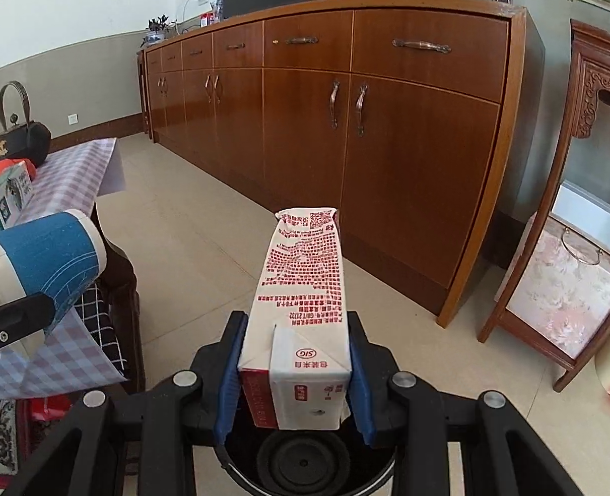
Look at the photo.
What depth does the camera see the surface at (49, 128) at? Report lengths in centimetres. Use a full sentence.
The camera is separated from the surface at (49, 128) by 179.2 cm.
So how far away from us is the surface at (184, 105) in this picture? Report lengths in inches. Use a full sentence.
Relative to the camera, the surface at (184, 105) sits at a depth of 57.6 in.
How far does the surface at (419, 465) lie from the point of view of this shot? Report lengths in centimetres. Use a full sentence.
The z-distance from the camera to the surface at (419, 465) is 4.8 cm.
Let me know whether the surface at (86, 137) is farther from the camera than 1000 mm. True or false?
true
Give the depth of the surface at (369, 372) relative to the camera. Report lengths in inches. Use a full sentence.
The surface at (369, 372) lies at roughly 3.2 in from the camera.
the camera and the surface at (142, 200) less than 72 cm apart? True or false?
false
